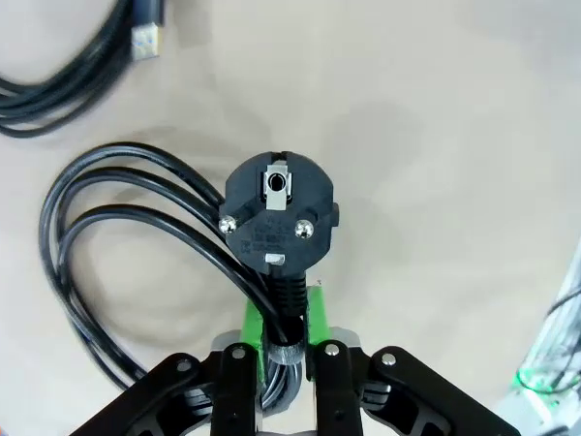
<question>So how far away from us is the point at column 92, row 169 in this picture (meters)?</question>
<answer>Approx. 0.155 m</answer>
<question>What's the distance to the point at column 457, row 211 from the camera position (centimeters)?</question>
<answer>Approx. 17.6 cm</answer>
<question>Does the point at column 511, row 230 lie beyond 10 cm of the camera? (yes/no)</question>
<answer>Yes</answer>
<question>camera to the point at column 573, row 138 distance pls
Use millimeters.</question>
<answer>Approx. 159 mm</answer>
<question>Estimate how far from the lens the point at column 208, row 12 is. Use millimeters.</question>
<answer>Approx. 130 mm</answer>
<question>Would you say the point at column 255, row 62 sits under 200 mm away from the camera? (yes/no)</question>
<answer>Yes</answer>
